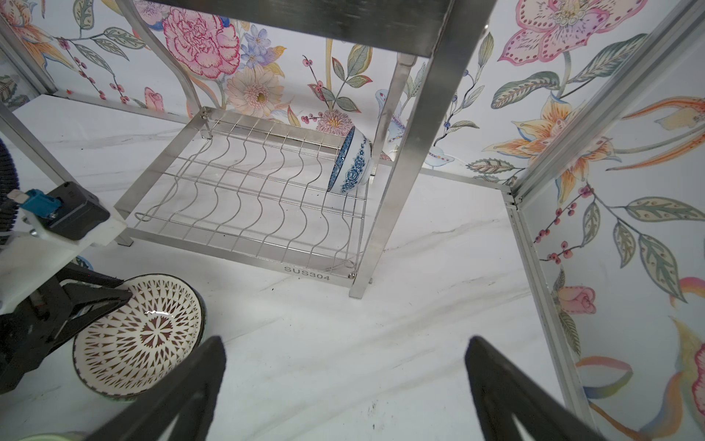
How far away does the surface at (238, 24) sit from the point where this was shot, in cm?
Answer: The surface at (238, 24) sits about 46.5 centimetres away.
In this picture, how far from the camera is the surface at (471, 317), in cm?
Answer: Somewhere near 39.2 centimetres.
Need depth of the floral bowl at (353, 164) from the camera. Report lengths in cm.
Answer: 39.3 centimetres, roughly.
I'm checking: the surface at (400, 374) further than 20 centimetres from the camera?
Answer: Yes
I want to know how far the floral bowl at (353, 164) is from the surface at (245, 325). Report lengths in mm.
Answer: About 274 millimetres.
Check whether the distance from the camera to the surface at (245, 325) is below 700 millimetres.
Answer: Yes
